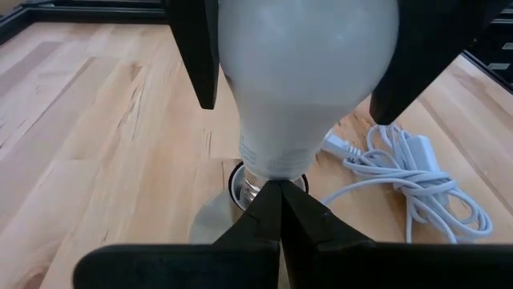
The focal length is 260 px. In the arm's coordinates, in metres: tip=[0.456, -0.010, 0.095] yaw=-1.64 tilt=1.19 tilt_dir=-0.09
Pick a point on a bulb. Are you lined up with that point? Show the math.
Bulb: pixel (307, 49)
Spot straight below the gripper: (282, 192)
Error right in the picture ≈ 0.000 m
Error up in the picture ≈ -0.005 m, ignoring height (the point only appears above the landing spot because of the viewpoint)
Picture right, in the arm's axes = (cos(yaw), sin(yaw)) = (cos(-1.64), sin(-1.64)) = (-0.069, -0.998)
Picture up, in the arm's axes = (-sin(yaw), cos(yaw)) = (0.998, -0.069)
Move = error right × picture right + error up × picture up = 0.000 × (-0.069, -0.998) + (-0.005) × (0.998, -0.069) = (-0.005, 0.000) m
Goal = tip + move = (0.456, -0.010) + (-0.005, 0.000) = (0.451, -0.010) m
Length of the move = √((-0.005)² + 0.000²) = 0.005 m
Lined up (within 0.02 m)? 0.005 < 0.02, so yes
